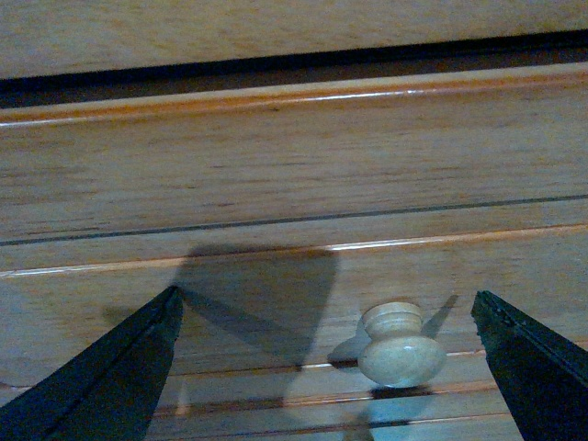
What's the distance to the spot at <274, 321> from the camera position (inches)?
Around 4.4 inches.
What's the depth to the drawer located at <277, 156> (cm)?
The depth is 7.1 centimeters.
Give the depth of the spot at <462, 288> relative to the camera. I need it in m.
Looks like 0.106 meters.
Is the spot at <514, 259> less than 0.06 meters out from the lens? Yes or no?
No.
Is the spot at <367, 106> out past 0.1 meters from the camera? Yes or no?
No.
